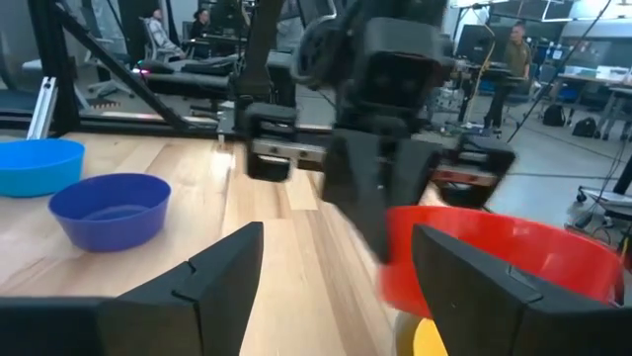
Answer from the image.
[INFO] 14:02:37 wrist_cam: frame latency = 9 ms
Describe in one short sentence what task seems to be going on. Robot arms seem to be moving or sorting colourful bowls on a wooden table.
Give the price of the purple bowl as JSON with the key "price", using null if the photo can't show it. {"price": null}
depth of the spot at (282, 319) around 30.1 centimetres
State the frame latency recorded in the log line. 9 ms
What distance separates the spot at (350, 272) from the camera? around 36.9 centimetres
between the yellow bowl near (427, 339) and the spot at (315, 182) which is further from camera the spot at (315, 182)
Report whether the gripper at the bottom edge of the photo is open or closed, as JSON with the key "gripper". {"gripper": "open"}
